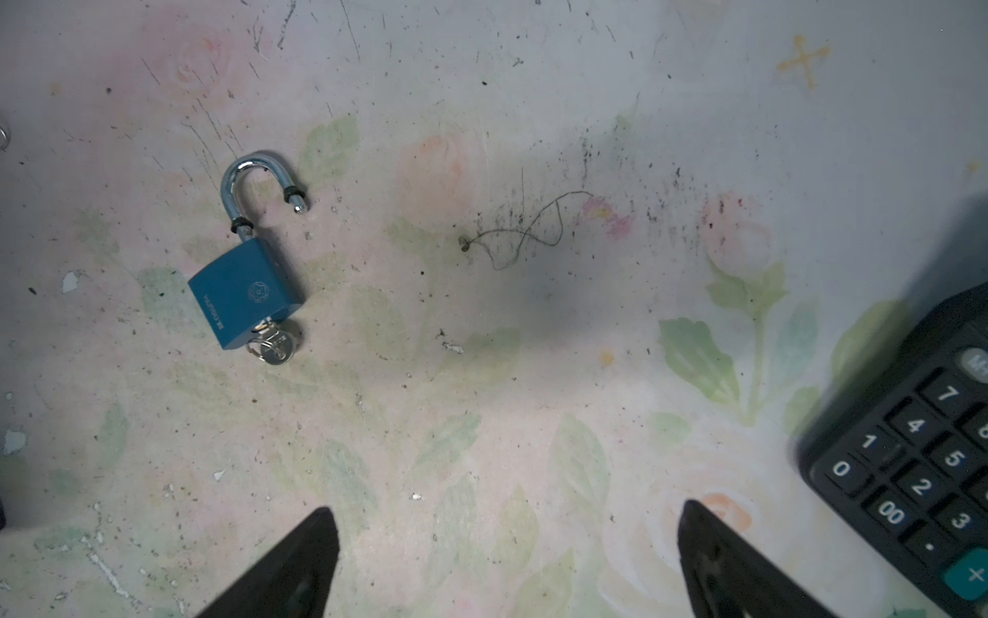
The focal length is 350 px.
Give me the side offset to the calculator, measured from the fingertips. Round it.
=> To be in line with the calculator, the fingertips should slide 0.18 metres to the right.
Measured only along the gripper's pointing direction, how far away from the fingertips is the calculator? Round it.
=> Ignoring sideways offset, the calculator is ahead of the fingertips along the gripper's axis by 0.06 metres.
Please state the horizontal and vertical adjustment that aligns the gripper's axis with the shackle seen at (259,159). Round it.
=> Aligning the claw with the shackle seen at (259,159) in the tool frame takes 0.13 metres to the left and 0.08 metres up.
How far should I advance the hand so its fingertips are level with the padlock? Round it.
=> The remaining forward travel before the fingers are even with the padlock is 0.11 metres.
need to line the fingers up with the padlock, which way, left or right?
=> From the hand's current position, the padlock is to the left.
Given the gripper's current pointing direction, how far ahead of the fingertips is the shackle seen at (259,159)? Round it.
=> The along-axis distance from the fingertips to the shackle seen at (259,159) works out to 0.15 metres.
